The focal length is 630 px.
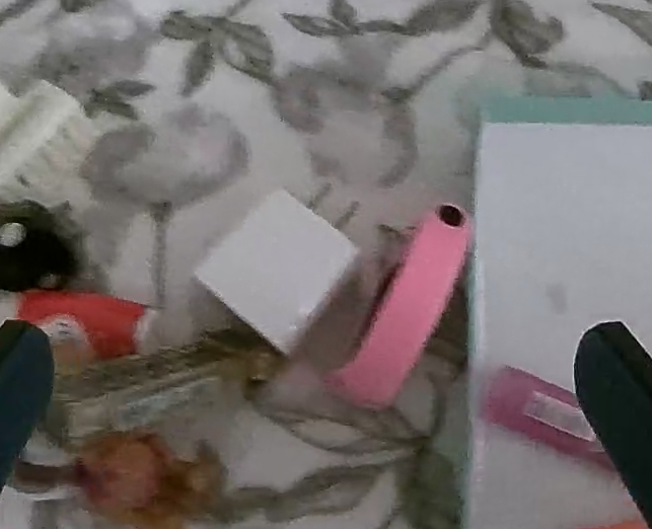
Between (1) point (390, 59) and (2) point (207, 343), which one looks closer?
(2) point (207, 343)

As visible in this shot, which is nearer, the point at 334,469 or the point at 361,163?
the point at 334,469

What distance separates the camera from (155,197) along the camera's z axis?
0.235m

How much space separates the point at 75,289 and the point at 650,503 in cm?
20.5

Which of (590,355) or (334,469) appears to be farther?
(334,469)

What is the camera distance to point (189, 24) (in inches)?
10.14

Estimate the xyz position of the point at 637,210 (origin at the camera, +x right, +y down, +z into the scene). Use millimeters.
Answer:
(118, -17, 216)

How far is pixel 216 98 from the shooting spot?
246 millimetres

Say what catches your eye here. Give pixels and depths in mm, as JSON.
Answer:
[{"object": "metal lighter", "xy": [151, 381], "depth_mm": 166}]

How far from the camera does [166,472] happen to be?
186mm

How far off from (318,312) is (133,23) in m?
0.162

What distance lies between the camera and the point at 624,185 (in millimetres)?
218

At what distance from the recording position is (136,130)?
244 mm

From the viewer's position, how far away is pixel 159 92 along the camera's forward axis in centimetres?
24.8

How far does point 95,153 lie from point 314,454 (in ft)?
0.483

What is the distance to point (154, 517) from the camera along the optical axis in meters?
0.181

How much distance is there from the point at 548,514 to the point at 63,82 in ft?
0.857

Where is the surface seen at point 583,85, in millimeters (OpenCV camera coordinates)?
(107, -70, 233)
